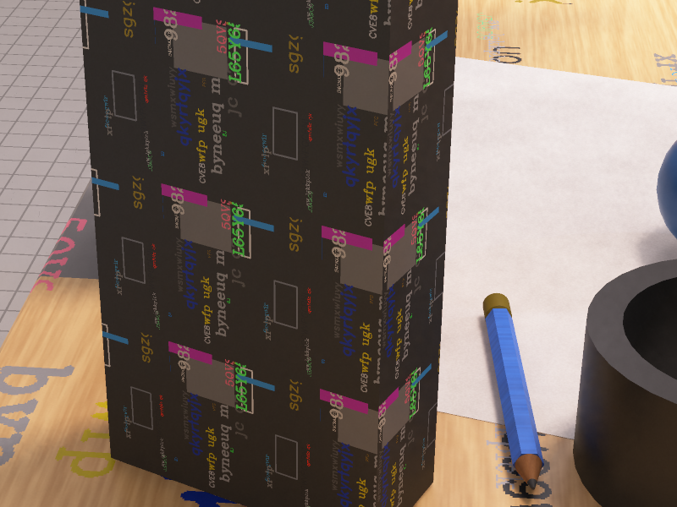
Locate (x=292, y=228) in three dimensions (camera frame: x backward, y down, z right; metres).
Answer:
(-0.402, -0.007, -0.012)

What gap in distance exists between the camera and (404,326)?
1.364 ft

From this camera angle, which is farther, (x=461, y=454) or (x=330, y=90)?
(x=461, y=454)

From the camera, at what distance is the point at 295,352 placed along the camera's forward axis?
0.420 metres

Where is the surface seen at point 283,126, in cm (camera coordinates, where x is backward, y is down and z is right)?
(-39.0, -3.3, -1.4)

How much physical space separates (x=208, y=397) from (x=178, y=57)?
104 millimetres

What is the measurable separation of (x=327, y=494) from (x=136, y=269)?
84 mm

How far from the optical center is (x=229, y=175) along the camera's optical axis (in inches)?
15.96

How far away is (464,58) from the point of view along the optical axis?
0.792 m

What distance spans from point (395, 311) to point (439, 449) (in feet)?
0.296

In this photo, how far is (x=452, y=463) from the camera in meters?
0.477

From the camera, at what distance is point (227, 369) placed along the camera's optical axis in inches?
17.13

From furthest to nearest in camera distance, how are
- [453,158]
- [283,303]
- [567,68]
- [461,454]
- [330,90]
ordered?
1. [567,68]
2. [453,158]
3. [461,454]
4. [283,303]
5. [330,90]

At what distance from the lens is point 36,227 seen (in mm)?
2422

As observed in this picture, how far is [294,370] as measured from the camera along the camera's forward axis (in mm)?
423

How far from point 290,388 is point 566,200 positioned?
0.251m

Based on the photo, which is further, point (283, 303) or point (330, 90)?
point (283, 303)
